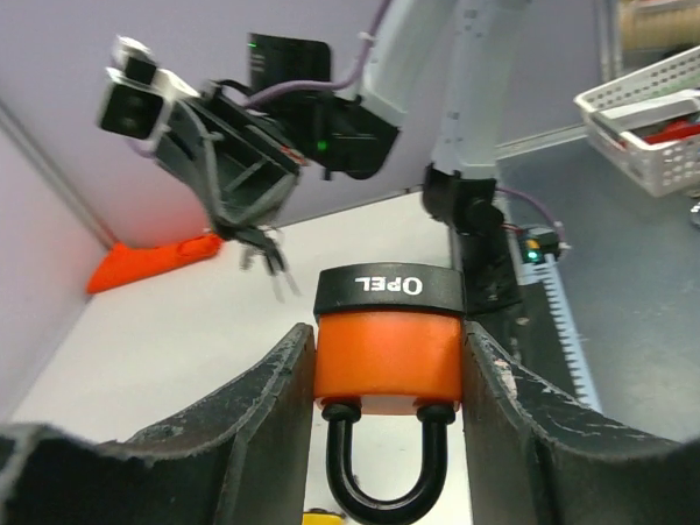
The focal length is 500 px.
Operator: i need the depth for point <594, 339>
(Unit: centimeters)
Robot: roughly 51.5cm
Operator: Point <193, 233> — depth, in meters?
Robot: roughly 1.094m
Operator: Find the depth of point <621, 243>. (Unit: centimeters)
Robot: roughly 60.1cm
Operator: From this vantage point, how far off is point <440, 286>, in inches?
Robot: roughly 5.8in
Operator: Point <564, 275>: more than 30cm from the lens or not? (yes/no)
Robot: yes
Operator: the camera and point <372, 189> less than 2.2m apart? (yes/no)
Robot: yes
